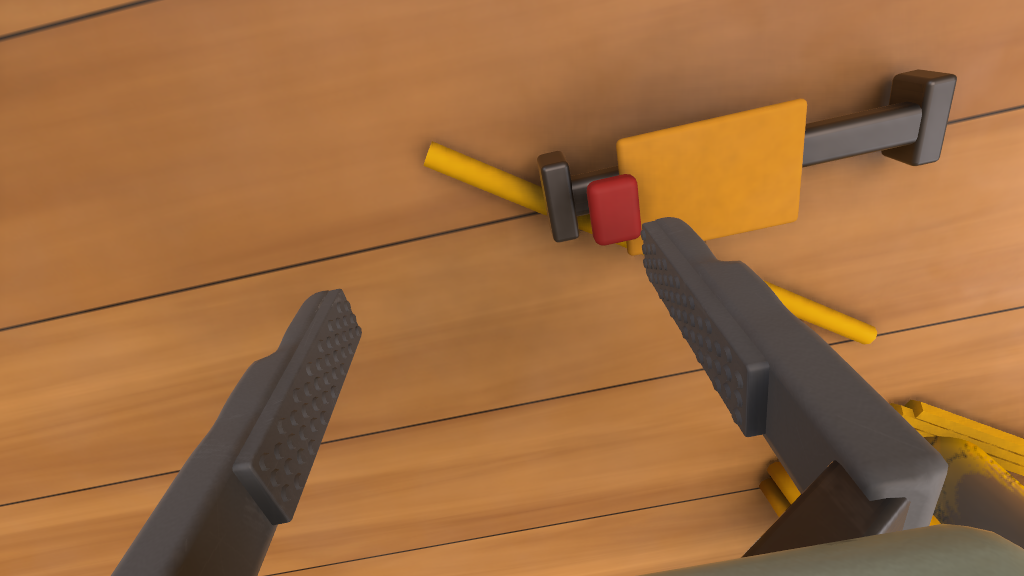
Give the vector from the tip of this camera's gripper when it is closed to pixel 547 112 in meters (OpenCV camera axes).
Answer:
(0.018, -0.063, 0.048)

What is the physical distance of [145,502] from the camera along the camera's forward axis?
274 mm

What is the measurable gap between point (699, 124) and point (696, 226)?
1.36 inches

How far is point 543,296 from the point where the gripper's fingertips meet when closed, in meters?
0.089

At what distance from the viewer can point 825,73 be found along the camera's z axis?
18.1 cm

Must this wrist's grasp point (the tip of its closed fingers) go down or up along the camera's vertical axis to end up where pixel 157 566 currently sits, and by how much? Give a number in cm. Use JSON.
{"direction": "down", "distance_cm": 4.0}

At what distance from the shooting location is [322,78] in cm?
17.3

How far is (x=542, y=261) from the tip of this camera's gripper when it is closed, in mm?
80

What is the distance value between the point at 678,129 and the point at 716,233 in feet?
0.132

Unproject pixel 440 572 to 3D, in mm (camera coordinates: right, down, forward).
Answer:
(-46, 184, 319)

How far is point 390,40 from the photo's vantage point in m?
0.169

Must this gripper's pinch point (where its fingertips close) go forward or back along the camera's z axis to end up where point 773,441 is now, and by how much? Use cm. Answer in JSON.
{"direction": "back", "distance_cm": 5.4}

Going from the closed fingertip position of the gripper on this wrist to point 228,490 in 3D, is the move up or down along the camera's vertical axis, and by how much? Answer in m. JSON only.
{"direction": "down", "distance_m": 0.035}

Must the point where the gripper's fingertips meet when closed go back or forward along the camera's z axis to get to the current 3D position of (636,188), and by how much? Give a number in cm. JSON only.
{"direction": "forward", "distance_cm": 2.1}

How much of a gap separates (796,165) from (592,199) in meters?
0.069

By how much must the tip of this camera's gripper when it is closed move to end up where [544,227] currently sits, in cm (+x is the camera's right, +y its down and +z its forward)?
(1.8, -2.3, 7.0)

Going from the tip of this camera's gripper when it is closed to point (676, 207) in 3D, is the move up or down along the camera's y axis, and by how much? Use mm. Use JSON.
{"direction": "up", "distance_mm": 25}

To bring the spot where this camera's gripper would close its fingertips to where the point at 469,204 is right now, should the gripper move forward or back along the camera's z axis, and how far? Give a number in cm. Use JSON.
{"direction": "forward", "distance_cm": 6.4}

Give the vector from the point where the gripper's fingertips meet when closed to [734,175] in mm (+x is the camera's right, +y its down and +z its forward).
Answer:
(78, -35, 28)

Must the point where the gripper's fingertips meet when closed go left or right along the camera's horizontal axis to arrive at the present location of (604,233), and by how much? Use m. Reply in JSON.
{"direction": "right", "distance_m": 0.035}
